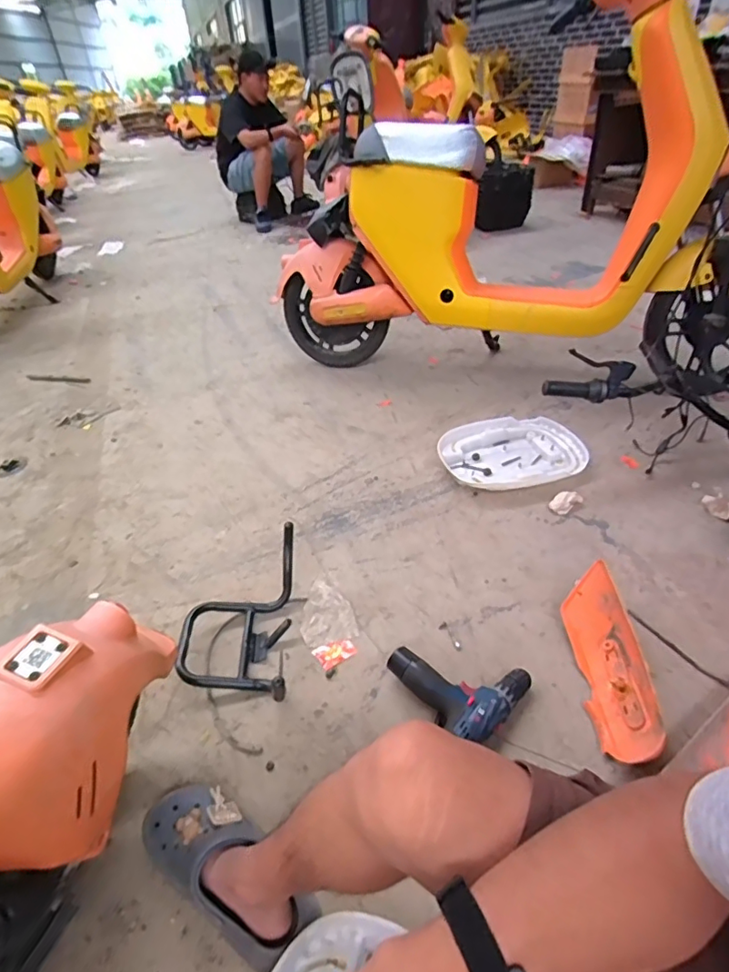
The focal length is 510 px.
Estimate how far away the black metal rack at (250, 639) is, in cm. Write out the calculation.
Edge pixels: (289, 521), (277, 702)
Real size ≈ 33.3 cm
Apparent size = sqrt((289 - 277)^2 + (702 - 521)^2) = 181 px
Depth = focal length * real size / apparent size = 510 * 33.3 / 181 = 93.8 cm
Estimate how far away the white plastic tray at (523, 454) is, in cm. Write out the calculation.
Edge pixels: (441, 463), (583, 443)
Real size ≈ 38.1 cm
Apparent size = sqrt((583 - 441)^2 + (463 - 443)^2) = 143 px
Depth = focal length * real size / apparent size = 510 * 38.1 / 143 = 135.9 cm
